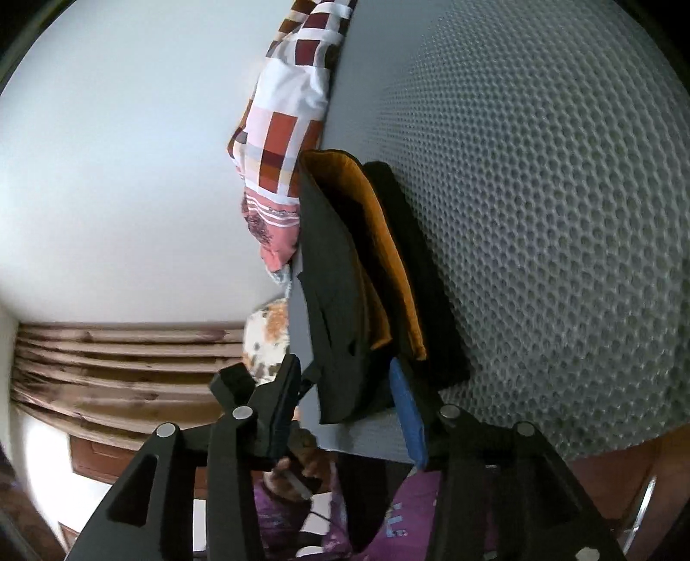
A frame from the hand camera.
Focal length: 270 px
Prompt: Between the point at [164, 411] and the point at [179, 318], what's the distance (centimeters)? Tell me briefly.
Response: The point at [164, 411] and the point at [179, 318] sit about 54.0 cm from each other.

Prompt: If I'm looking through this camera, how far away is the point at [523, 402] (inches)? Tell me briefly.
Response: Relative to the camera, the point at [523, 402] sits at a depth of 3.5 in.

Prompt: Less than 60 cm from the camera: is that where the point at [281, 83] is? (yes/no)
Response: Yes

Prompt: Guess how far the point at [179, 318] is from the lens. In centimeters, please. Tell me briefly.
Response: Looking through the camera, the point at [179, 318] is about 122.2 cm away.

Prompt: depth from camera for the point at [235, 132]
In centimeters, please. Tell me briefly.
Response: The point at [235, 132] lies at roughly 51.9 cm from the camera.

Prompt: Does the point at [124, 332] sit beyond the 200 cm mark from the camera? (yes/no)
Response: No

